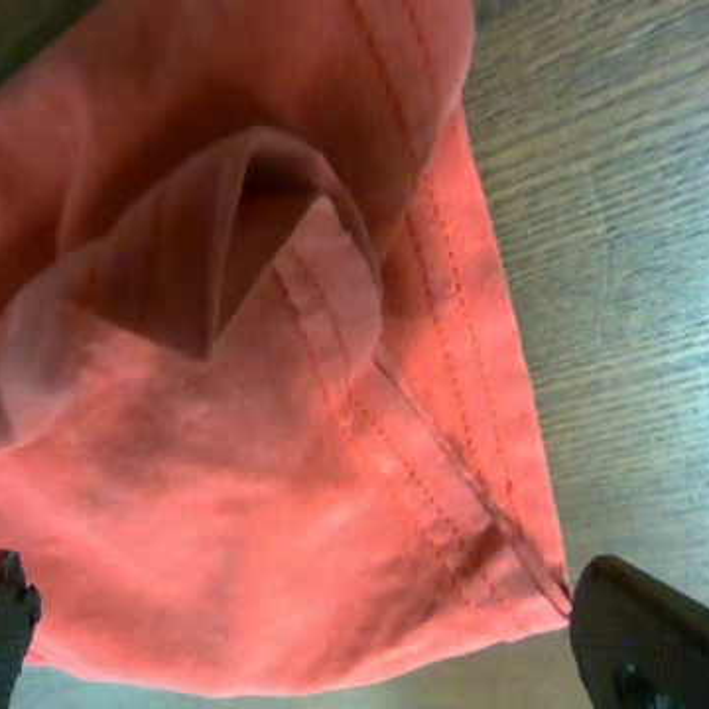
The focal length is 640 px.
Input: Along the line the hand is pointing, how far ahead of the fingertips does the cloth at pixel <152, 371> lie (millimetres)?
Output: approx. 47 millimetres
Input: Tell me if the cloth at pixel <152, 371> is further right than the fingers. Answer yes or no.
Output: no
